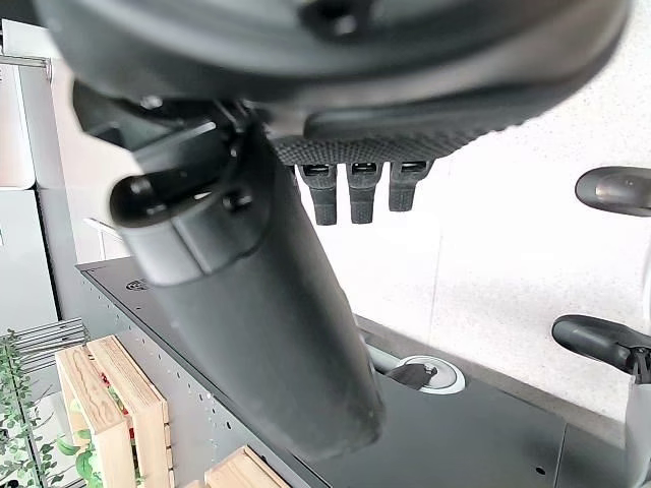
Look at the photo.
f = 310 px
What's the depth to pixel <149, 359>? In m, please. Pixel <149, 359> sits about 0.737 meters away.
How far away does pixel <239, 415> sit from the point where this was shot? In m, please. It's roughly 0.499 meters from the lens.
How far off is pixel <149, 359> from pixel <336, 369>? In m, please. 0.823 meters or so.
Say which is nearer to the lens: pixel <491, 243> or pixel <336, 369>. That would be pixel <336, 369>.
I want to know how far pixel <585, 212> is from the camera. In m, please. Depth: 0.483 meters.
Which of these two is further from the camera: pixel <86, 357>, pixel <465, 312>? I'd go with pixel <86, 357>.
